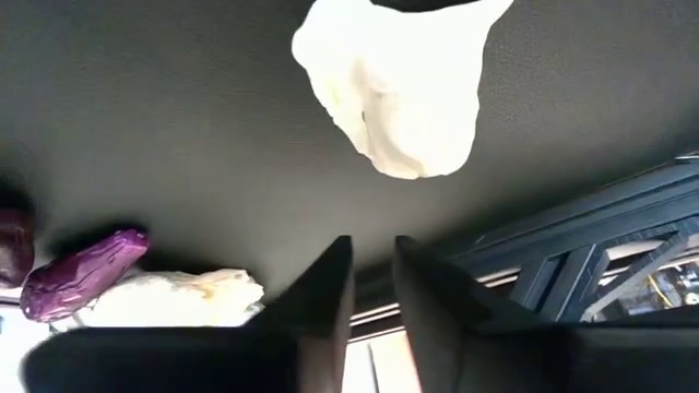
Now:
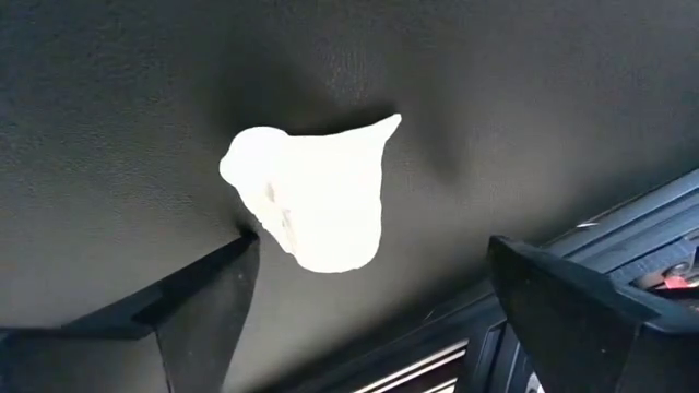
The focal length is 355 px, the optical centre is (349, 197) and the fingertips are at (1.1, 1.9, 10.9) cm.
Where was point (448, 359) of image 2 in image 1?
[496, 283]
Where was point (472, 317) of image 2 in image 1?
[529, 244]
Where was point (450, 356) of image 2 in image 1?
[499, 280]
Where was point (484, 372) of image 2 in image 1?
[534, 299]
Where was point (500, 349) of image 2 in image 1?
[557, 279]
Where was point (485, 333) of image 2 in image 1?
[542, 262]
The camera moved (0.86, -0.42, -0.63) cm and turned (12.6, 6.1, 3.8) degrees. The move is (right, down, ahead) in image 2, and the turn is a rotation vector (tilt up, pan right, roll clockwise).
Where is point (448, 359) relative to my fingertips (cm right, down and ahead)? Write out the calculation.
Same point in image 1: (496, 283)
Lens distortion: small
With the camera's turn undone = (496, 283) rotated by (-12.6, -6.1, -3.8) degrees = (471, 357)
Parallax in x = 471 - 448 = 23 px
Pixels from centre = 471 - 349 = 122 px
Depth = (focal length * move right - pixels from centre * move ahead) / parallax = (355 * 0.86 - 122 * (-0.63)) / 23 = (305.3 - (-76.86)) / 23 = 382.16 / 23 = 16.6 cm
Right of the camera = (x - centre x) * depth / focal length = (448 - 349) * 16.6 / 355 = 4.6 cm
Down from the camera = (y - centre y) * depth / focal length = (359 - 197) * 16.6 / 355 = 7.6 cm
Offset = (right, down, depth) - fingertips = (4.6, 7.6, 16.6) - (1.1, 1.9, 10.9) = (3.5, 5.7, 5.7) cm
If I closed now, would that point be between the fingertips? no
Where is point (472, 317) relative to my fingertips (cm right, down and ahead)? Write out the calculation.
Same point in image 1: (529, 244)
Lens distortion: small
With the camera's turn undone = (529, 244) rotated by (-12.6, -6.1, -3.8) degrees = (497, 312)
Parallax in x = 497 - 472 = 25 px
Pixels from centre = 497 - 349 = 148 px
Depth = (focal length * move right - pixels from centre * move ahead) / parallax = (355 * 0.86 - 148 * (-0.63)) / 25 = (305.3 - (-93.24)) / 25 = 398.54 / 25 = 15.9 cm
Right of the camera = (x - centre x) * depth / focal length = (472 - 349) * 15.9 / 355 = 5.5 cm
Down from the camera = (y - centre y) * depth / focal length = (317 - 197) * 15.9 / 355 = 5.4 cm
Offset = (right, down, depth) - fingertips = (5.5, 5.4, 15.9) - (1.1, 1.9, 10.9) = (4.4, 3.5, 5.0) cm
If I closed now, would that point be between the fingertips? no
